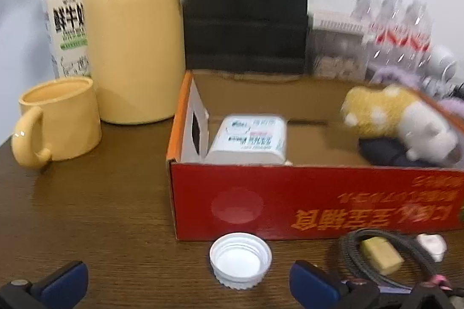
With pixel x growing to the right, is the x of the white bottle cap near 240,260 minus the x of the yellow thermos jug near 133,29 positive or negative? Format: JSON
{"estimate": "positive"}

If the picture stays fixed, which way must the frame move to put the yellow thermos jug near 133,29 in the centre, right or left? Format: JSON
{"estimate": "left"}

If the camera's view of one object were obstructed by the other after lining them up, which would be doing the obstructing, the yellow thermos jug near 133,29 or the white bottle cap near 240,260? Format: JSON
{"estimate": "the white bottle cap"}

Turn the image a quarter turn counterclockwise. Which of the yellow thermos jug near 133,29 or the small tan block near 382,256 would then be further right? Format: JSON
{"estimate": "the small tan block"}

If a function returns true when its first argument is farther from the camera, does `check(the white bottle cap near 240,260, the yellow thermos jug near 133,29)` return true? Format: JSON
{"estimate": "no"}

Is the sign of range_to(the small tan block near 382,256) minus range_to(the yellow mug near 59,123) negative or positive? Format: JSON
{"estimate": "negative"}

